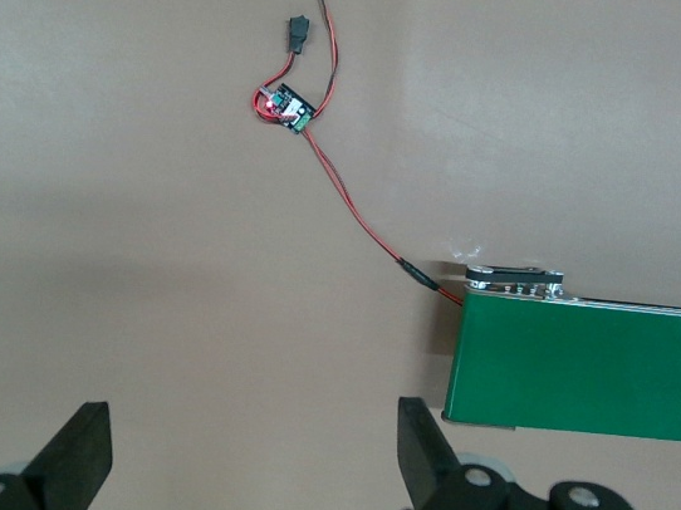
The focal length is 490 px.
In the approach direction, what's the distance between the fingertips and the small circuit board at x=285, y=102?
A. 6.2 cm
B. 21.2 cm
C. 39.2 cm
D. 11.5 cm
C. 39.2 cm
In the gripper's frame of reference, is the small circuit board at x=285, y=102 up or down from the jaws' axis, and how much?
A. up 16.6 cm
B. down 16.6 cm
A. up 16.6 cm
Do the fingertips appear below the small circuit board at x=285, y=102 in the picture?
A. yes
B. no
A. yes
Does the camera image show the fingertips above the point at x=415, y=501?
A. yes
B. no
A. yes
